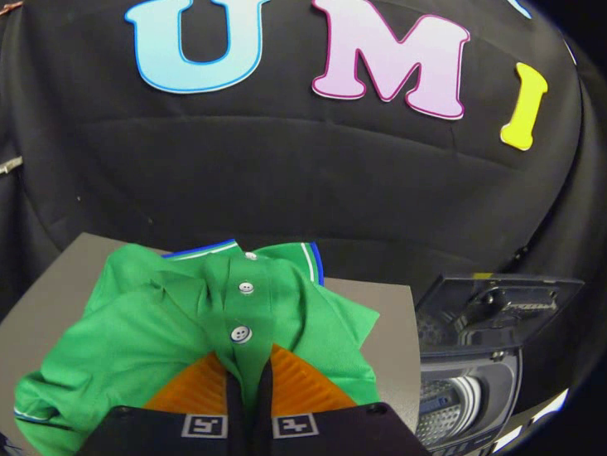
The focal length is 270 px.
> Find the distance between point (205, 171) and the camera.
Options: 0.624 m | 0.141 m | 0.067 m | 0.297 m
0.624 m
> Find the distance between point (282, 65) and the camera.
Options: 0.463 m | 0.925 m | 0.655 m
0.463 m
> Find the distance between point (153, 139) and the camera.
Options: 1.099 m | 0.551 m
0.551 m
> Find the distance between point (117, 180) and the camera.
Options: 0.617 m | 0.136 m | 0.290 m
0.617 m
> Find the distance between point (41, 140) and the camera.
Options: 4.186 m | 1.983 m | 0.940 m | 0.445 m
0.445 m
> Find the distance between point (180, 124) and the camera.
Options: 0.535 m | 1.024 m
0.535 m
